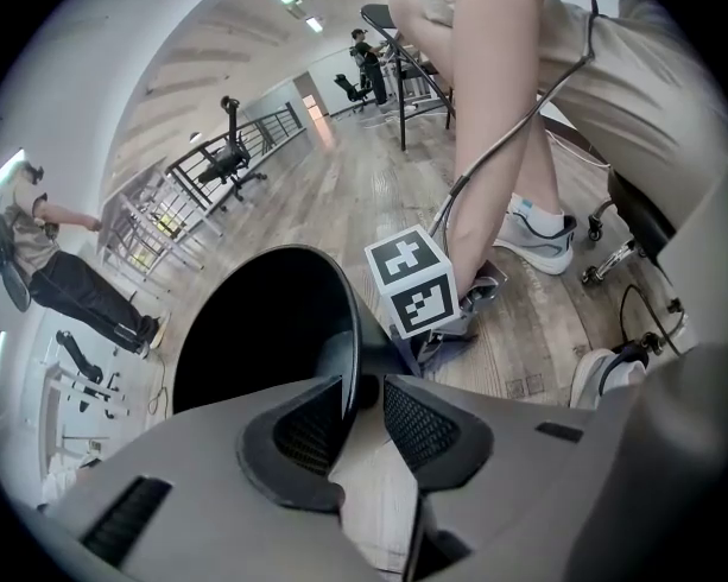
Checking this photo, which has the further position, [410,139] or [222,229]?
[222,229]

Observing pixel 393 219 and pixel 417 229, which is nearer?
pixel 417 229

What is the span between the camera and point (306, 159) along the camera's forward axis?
1377mm

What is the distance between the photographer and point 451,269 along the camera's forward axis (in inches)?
5.20

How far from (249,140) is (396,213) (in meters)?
4.27

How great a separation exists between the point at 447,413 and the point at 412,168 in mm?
848

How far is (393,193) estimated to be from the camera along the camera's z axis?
0.60m

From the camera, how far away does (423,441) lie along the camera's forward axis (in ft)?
0.23

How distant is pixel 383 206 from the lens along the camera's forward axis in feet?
1.89

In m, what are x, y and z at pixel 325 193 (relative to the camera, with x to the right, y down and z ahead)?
(-0.184, -0.477, 0.797)

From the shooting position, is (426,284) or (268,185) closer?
(426,284)

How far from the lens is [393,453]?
8.91 inches

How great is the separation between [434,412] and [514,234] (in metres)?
0.38

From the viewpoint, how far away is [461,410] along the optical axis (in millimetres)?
62

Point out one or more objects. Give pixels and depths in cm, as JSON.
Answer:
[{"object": "bin", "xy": [261, 329], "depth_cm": 22.7}]

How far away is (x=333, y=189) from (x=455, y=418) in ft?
3.05

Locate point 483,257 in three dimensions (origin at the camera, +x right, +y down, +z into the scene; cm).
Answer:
(12.0, -3.4, 16.0)

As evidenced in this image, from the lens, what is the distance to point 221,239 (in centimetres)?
109.9
